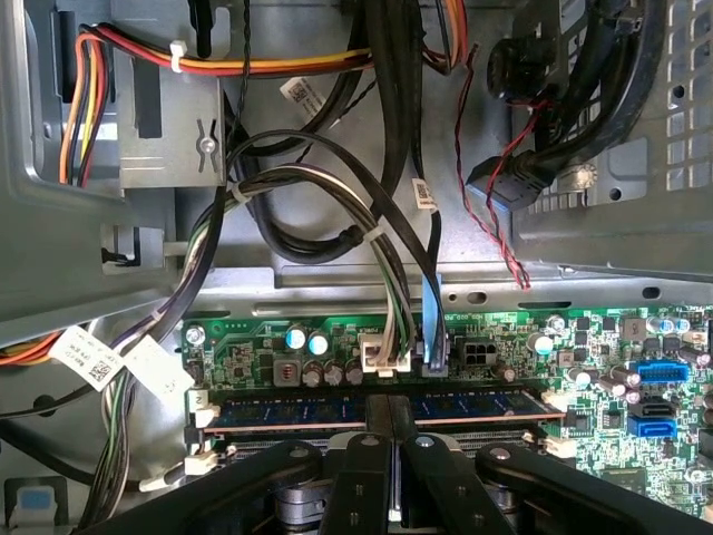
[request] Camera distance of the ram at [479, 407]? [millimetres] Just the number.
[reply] 178
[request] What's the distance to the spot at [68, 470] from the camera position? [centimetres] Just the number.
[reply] 19.1
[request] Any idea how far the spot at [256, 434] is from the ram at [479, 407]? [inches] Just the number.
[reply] 3.5
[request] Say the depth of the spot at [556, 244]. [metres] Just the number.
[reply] 0.164
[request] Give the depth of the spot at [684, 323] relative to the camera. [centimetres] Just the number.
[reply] 19.2
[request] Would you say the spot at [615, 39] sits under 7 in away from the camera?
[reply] yes
